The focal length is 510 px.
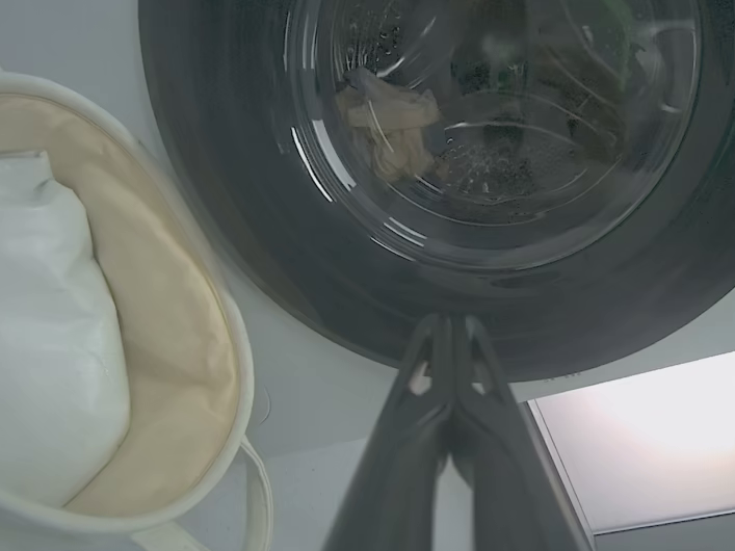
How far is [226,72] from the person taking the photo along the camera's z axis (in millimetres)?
419

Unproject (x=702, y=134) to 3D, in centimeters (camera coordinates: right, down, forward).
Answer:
(25.6, -10.9, 35.8)

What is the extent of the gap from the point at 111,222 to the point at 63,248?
0.141 feet

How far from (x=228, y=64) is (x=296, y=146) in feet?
0.274

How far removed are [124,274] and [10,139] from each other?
139 millimetres

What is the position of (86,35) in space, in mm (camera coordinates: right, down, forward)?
(-226, -196, 457)

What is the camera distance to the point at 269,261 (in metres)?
0.485

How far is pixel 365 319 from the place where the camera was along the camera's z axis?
0.475 meters

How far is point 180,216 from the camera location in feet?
1.612

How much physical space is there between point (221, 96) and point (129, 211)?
0.144 meters

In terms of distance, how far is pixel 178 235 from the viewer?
49.5cm

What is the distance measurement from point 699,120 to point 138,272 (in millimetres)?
499

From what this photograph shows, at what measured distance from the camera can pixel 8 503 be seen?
0.309 meters

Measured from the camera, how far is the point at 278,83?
1.451 feet

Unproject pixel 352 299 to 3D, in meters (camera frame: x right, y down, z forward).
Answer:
(-0.012, 0.023, 0.476)

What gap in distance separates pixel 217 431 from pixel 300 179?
22.1 cm

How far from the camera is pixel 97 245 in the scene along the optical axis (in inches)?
20.28

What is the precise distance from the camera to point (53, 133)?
18.55 inches
